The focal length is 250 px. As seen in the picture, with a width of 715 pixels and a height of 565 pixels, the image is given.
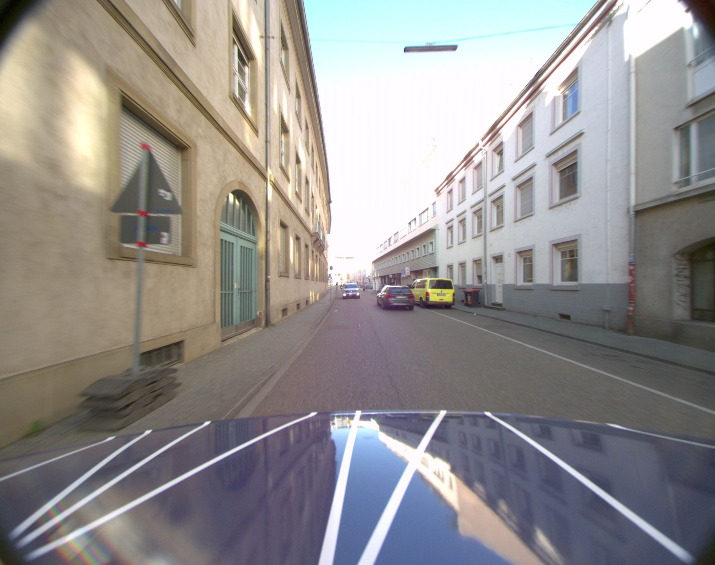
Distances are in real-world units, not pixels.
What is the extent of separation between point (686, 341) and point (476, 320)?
5987 millimetres

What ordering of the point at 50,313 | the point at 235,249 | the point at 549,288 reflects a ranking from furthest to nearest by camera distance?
the point at 549,288, the point at 235,249, the point at 50,313

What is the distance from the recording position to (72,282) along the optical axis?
278 cm

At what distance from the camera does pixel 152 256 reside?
9.21 feet

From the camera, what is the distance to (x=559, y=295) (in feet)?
30.9

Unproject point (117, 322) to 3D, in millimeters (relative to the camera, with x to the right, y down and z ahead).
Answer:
(-3177, 495, 3308)

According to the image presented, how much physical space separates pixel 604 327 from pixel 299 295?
12145mm

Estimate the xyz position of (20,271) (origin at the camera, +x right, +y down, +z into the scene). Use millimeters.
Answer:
(-3182, -128, 2362)

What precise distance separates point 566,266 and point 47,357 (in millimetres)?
13330

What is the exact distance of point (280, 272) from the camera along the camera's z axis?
34.3ft

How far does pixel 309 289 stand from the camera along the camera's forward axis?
1698cm

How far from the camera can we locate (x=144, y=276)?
11.6 ft

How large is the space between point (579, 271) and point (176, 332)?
11512 millimetres

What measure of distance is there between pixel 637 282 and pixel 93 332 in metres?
11.4

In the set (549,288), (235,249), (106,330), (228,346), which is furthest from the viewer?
(549,288)

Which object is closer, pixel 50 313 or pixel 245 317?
pixel 50 313

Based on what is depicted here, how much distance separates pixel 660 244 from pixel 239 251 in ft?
35.7

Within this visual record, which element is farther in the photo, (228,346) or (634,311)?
(634,311)

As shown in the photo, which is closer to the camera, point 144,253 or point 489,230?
point 144,253

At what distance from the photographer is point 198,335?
4947 mm

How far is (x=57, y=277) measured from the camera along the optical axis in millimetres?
2657

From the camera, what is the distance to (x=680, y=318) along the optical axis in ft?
19.8

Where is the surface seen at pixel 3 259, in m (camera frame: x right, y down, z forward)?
(-3.18, -0.23, 2.25)
